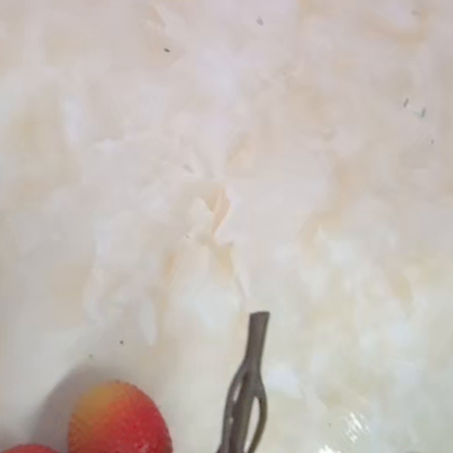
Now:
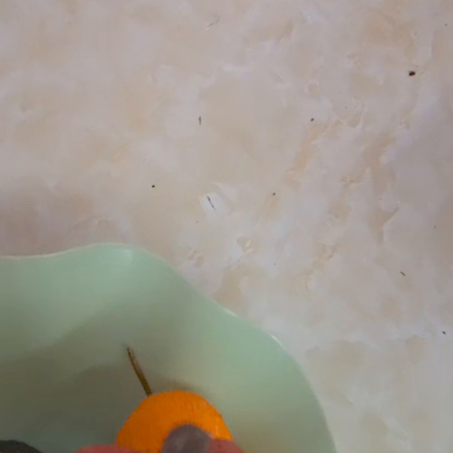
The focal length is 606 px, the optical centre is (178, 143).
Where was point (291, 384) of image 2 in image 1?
out of view
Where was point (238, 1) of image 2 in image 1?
out of view
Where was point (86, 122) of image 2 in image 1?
out of view
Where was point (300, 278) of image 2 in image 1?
out of view
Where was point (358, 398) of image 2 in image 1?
out of view
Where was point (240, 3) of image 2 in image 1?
out of view
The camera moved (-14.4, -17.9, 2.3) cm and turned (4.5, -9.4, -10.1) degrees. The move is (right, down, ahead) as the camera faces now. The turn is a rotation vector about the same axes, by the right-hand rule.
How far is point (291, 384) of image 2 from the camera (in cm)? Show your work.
Same point in image 1: out of view, so can't triangulate
Depth ~ 24.7 cm
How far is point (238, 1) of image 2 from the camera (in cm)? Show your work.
Same point in image 1: out of view, so can't triangulate
Depth ~ 40.0 cm
